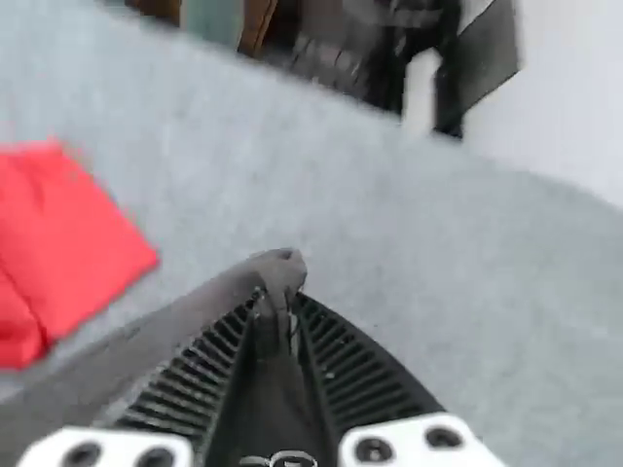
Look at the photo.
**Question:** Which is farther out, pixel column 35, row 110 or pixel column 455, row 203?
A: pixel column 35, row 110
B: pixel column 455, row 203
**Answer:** B

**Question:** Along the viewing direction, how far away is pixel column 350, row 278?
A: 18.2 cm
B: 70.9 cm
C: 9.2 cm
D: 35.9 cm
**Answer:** D

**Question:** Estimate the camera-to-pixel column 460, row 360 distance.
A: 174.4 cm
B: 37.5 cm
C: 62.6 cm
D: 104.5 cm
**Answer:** B

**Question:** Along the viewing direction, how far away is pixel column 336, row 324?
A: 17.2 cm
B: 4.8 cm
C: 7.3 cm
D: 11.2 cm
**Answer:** D

